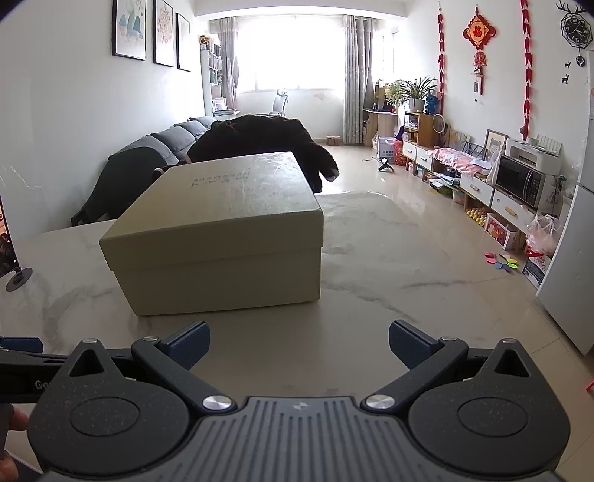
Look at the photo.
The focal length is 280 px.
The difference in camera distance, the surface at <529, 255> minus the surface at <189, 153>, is 0.37 m.
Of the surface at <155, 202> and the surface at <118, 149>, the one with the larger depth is the surface at <118, 149>.
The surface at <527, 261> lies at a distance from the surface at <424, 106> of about 2.24 m.
